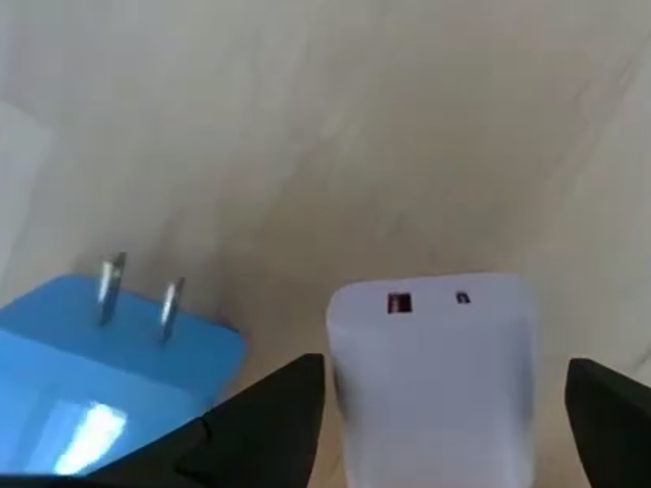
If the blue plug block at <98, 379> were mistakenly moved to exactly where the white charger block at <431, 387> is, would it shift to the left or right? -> right
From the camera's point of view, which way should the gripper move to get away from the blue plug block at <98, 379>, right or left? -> right
